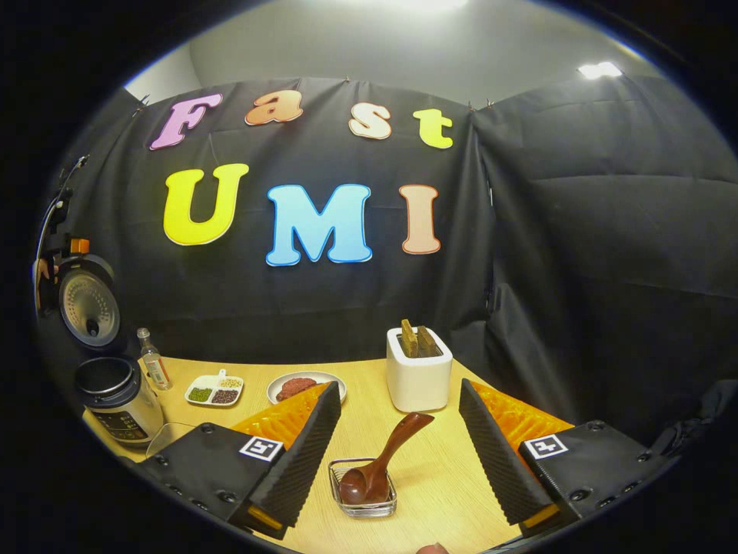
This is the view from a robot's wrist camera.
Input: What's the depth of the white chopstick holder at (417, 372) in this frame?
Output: 0.436 meters.
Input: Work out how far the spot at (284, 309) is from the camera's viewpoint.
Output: Roughly 0.808 meters.
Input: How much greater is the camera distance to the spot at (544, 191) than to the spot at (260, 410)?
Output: It's 0.203 meters deeper.
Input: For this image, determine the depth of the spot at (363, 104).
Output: 0.827 meters from the camera.
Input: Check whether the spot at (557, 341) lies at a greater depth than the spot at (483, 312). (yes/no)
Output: No.
